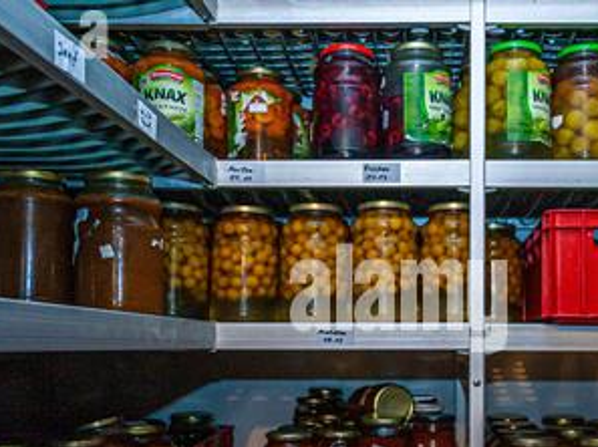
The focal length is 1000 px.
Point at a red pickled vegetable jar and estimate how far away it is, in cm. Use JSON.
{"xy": [347, 103], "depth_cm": 175.1}
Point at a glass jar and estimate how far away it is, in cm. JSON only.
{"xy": [27, 238], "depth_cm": 133.9}
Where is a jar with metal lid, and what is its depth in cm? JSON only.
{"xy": [119, 244], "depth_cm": 144.7}
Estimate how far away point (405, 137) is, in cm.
172.3
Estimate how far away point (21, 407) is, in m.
1.983
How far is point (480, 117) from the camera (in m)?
1.703
